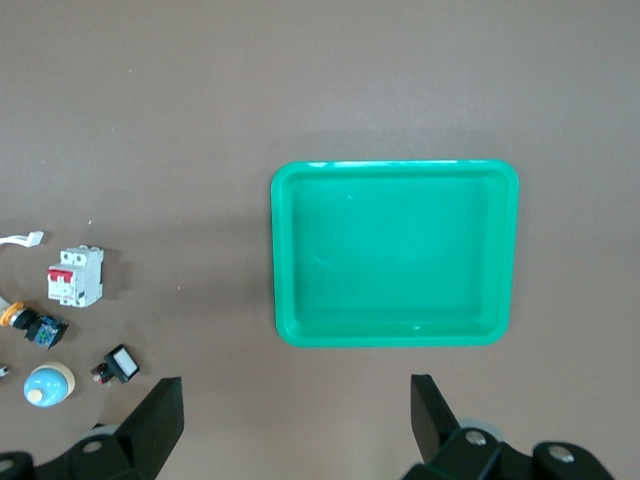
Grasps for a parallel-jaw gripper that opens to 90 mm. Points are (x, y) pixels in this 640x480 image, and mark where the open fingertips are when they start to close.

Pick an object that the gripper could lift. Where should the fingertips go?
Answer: [[45, 275], [102, 282]]

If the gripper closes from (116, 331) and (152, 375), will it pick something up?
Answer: No

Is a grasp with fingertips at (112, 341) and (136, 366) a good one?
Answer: No

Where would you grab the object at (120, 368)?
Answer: [[94, 382], [135, 350]]

